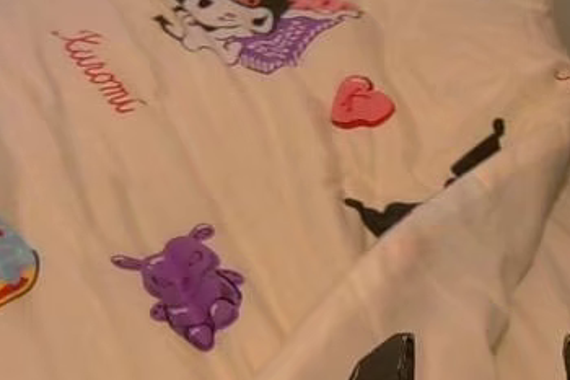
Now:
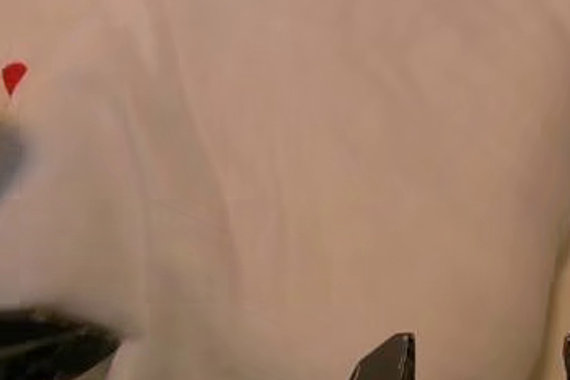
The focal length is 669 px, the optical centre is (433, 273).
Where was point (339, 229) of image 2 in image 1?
out of view
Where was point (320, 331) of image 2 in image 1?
out of view
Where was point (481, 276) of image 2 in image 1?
out of view
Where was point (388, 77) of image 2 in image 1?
out of view
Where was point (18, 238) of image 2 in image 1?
out of view
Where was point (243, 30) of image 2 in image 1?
out of view
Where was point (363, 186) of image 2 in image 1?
out of view
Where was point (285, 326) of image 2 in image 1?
out of view
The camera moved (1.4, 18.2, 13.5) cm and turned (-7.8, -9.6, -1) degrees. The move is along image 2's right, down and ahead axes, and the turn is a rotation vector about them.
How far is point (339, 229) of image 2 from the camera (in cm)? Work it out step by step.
In image 1: out of view, so can't triangulate
Estimated depth ≈ 21.5 cm
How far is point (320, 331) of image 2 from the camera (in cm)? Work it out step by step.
In image 1: out of view, so can't triangulate
Estimated depth ≈ 20.2 cm
